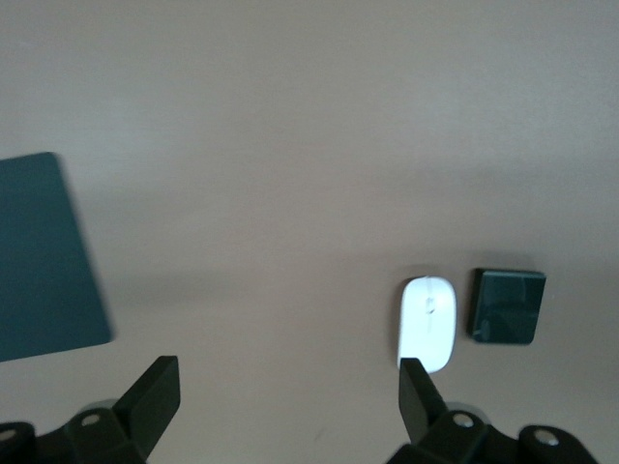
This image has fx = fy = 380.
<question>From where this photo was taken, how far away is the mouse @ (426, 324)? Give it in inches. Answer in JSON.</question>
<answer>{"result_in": 15.4}</answer>
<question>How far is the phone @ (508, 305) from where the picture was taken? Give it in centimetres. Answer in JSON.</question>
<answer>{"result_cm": 40.5}</answer>
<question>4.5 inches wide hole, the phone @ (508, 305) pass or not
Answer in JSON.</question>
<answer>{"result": true}</answer>
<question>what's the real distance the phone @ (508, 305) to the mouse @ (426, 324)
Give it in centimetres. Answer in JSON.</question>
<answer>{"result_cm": 9.7}</answer>
